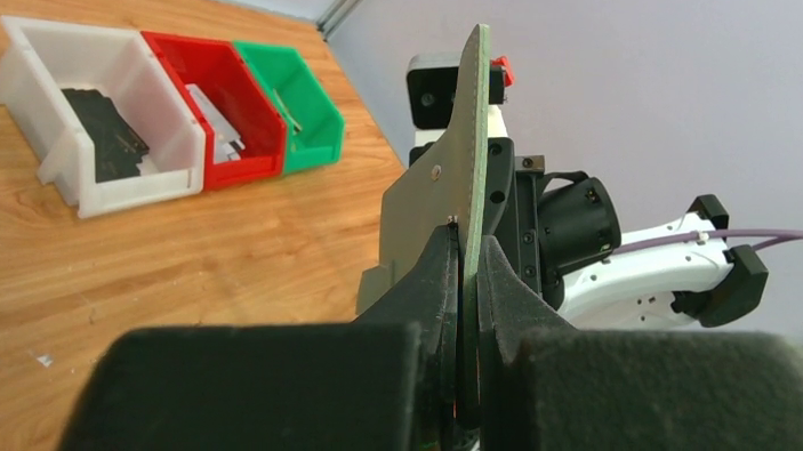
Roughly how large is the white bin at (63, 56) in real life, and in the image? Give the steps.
Physical size: about 19.1 cm
Opposite edges: (38, 19), (150, 202)
Size in pixels = sqrt((150 - 38)^2 + (202 - 19)^2) = 215 px
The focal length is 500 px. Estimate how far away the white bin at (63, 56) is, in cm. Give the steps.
Depth = focal length * physical size / size in pixels = 500 * 19.1 / 215 = 44.4 cm
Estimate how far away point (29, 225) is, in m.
0.413
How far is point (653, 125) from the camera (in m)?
0.831
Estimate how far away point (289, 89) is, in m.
0.750
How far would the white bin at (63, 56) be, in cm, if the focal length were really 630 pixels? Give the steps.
Depth = focal length * physical size / size in pixels = 630 * 19.1 / 215 = 56.0 cm
